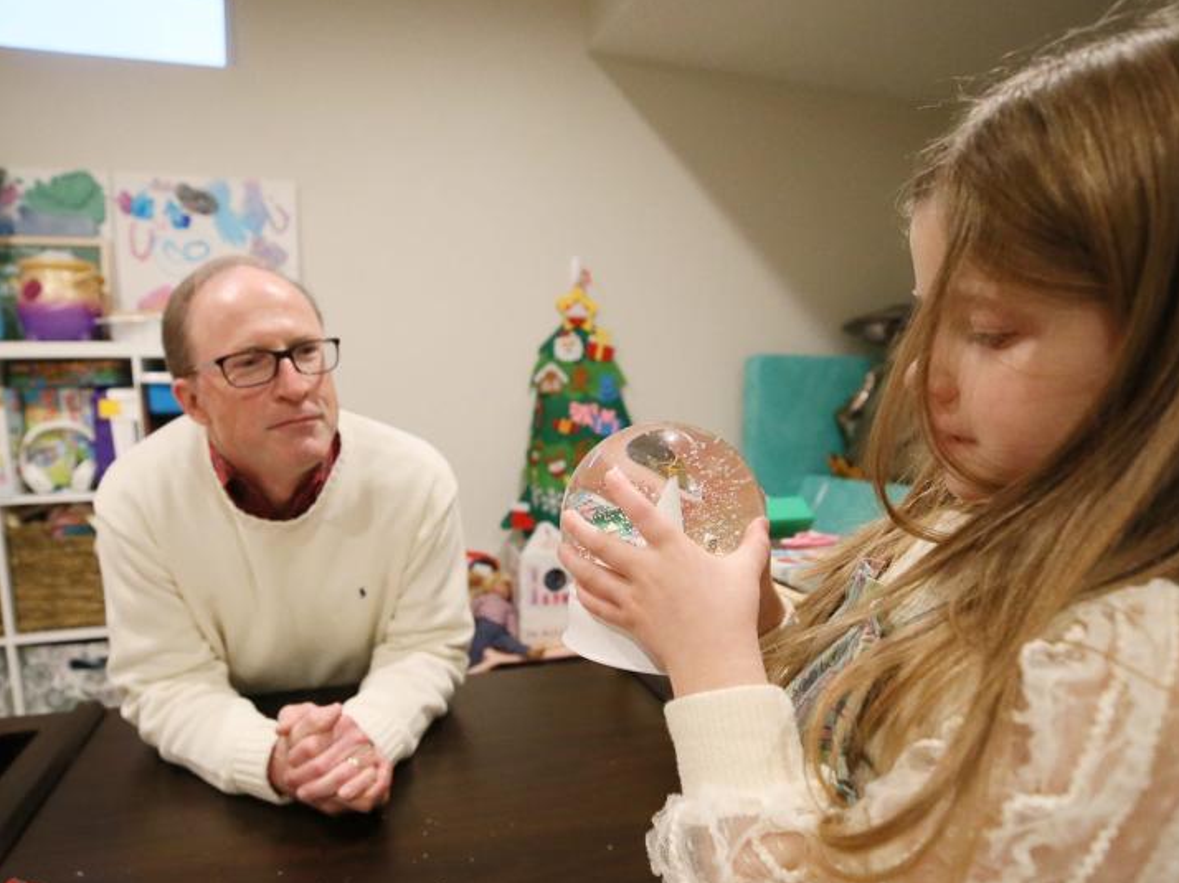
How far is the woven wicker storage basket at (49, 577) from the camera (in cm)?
229.7
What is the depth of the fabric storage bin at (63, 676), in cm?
235.9
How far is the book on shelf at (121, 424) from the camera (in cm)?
230.1
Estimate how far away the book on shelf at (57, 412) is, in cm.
229.9
